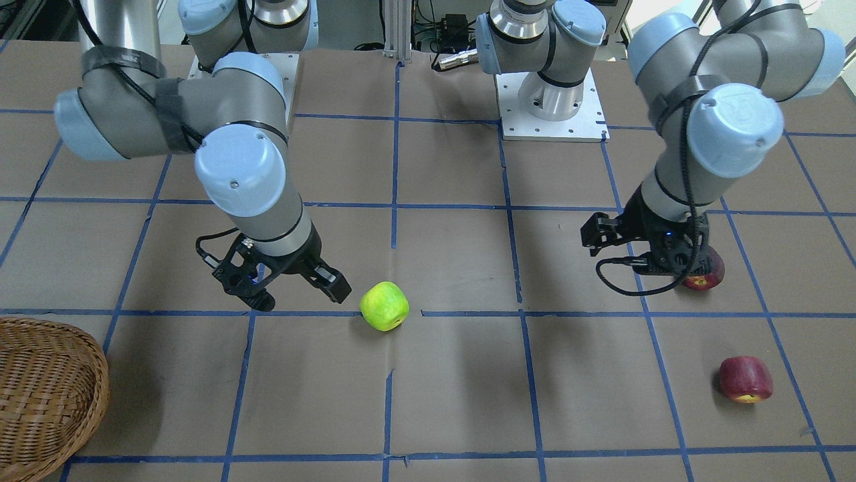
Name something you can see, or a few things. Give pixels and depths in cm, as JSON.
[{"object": "aluminium frame post", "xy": [396, 19], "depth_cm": 109.9}, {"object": "silver metal cylinder", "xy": [457, 59], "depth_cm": 117.5}]
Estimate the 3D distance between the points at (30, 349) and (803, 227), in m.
1.48
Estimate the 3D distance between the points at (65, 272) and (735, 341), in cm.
124.9
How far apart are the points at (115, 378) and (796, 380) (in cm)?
117.4
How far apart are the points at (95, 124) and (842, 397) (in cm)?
117.7
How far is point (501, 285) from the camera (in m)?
0.90
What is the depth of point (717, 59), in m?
0.47
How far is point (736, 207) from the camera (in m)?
1.01
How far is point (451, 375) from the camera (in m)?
0.80
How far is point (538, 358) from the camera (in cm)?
82.7
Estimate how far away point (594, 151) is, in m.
1.08
